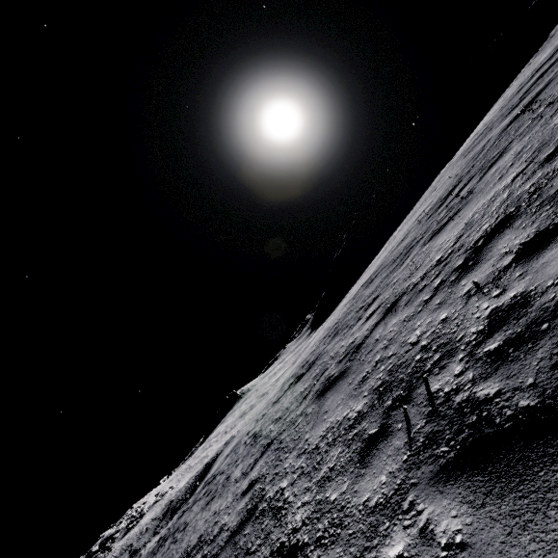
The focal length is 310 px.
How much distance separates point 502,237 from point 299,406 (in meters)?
5.02

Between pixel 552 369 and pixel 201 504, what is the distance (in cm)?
1091

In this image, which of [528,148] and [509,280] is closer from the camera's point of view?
[509,280]

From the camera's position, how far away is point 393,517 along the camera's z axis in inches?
77.8

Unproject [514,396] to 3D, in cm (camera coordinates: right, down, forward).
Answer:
(139, 70, 183)

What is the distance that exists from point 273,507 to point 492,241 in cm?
417

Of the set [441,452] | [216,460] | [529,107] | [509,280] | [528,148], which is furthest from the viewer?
[216,460]

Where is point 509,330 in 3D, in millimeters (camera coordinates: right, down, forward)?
(1687, 377, 2275)

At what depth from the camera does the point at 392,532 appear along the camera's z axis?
189 cm

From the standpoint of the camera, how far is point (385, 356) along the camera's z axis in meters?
4.08

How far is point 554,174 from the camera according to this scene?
3398mm

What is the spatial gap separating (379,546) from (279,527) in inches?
72.4

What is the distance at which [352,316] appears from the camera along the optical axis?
905 centimetres

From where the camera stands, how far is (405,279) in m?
6.17

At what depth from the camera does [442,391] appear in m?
2.44

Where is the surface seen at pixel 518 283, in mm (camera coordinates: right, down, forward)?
(1980, 43, 2579)

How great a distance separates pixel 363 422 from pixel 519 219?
2746mm

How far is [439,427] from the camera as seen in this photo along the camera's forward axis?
7.19ft

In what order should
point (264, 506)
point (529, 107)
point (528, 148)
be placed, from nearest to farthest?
point (264, 506), point (528, 148), point (529, 107)

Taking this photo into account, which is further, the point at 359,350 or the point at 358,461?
the point at 359,350

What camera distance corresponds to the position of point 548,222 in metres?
2.82

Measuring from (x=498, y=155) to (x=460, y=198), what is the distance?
1066mm

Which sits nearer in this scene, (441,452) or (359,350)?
(441,452)
